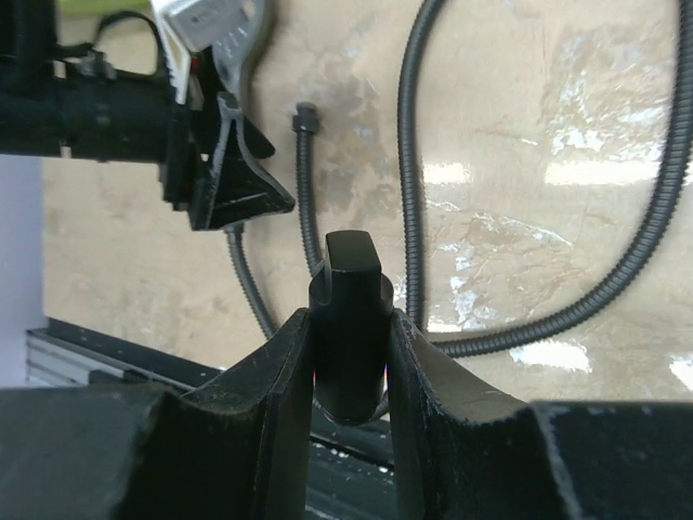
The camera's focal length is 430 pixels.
point column 297, row 404 distance from lens ... 9.0 centimeters.
distance camera to point column 145, row 337 ... 52.8 centimeters.
point column 267, row 483 vs point column 59, row 236 nearer ... Point column 267, row 483.
point column 606, row 246 camera depth ... 27.0 centimeters.
which nearer point column 487, row 104 vs point column 70, row 69 ... Point column 70, row 69.
